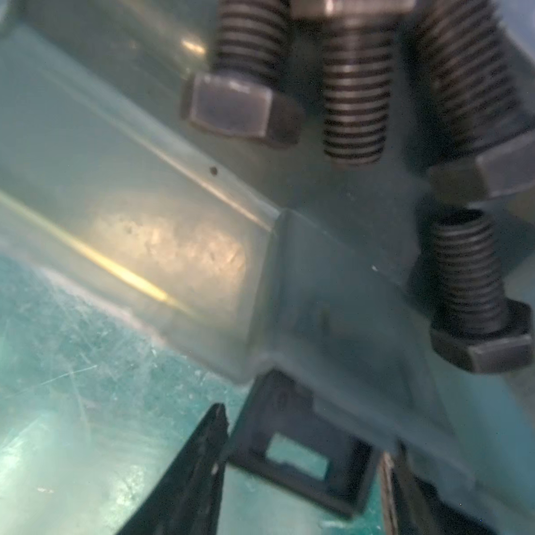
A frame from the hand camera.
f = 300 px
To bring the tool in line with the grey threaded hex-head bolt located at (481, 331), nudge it right.
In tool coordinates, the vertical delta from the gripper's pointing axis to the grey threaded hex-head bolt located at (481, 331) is 4.1 centimetres up.
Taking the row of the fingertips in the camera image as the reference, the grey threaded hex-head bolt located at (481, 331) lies above it.
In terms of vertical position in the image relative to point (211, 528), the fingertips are further up.
